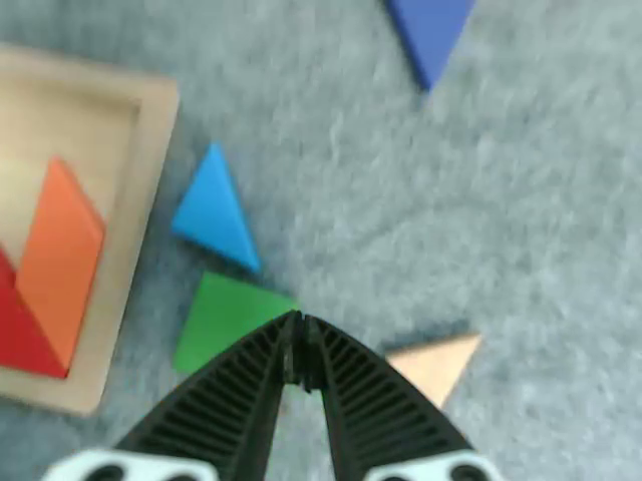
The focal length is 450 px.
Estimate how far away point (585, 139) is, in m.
0.17
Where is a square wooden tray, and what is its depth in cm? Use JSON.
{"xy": [103, 117], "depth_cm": 16.6}
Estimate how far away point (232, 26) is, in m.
0.17
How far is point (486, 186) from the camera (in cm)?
16.8
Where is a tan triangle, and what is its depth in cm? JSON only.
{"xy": [433, 368], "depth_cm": 15.4}
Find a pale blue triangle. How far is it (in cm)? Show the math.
Pixel: (211, 219)
Edges: (172, 229), (239, 206)
Span in the image = √((239 − 172)² + (229 − 206)²) = 71 px
Real span ≈ 2.4 cm
Distance = focal length × real span ÷ span in the image = 450 × 2.4 ÷ 71 = 15.2 cm
